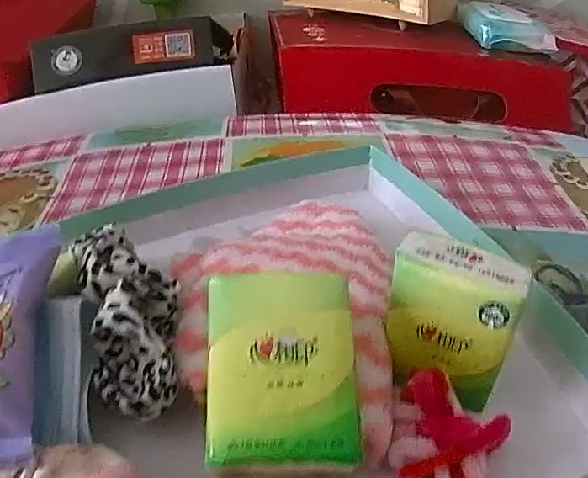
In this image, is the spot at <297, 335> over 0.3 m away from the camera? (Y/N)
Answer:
N
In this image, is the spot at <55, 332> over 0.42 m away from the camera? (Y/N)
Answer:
N
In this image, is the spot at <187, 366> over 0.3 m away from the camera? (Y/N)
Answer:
N
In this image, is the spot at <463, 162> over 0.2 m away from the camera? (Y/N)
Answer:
Y
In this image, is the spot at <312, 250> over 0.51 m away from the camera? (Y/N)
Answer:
N
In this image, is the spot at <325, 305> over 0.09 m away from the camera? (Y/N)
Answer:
Y
